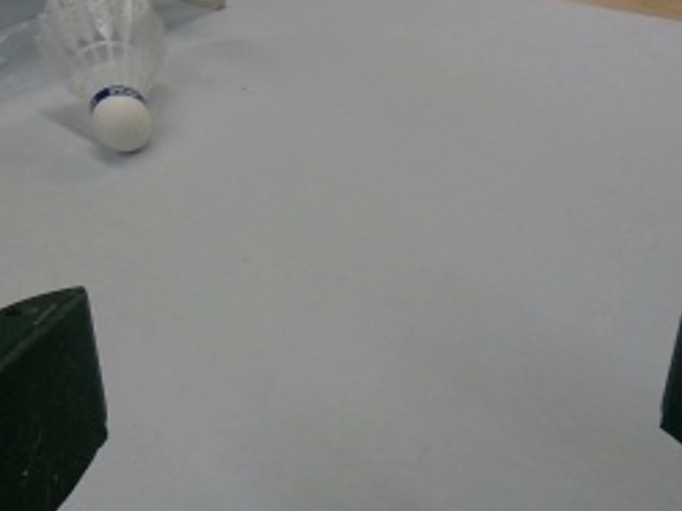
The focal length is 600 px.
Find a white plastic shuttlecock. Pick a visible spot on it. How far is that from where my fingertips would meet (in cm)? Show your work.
Where the fingertips would meet: at (387, 355), depth: about 11.2 cm
White plastic shuttlecock: at (100, 31), depth: about 28.4 cm
Ahead = object depth - fingertip depth = 28.4 - 11.2 = 17.2 cm
Right of the fingertips: about -12.3 cm
Down from the fingertips: about -14.5 cm
Total distance = sqrt(ahead^2 + right^2 + down^2) = sqrt(17.2^2 + (-12.3)^2 + (-14.5)^2) = 25.6 cm
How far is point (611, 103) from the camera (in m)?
0.287
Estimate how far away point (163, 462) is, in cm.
16.4
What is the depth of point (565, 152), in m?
0.259
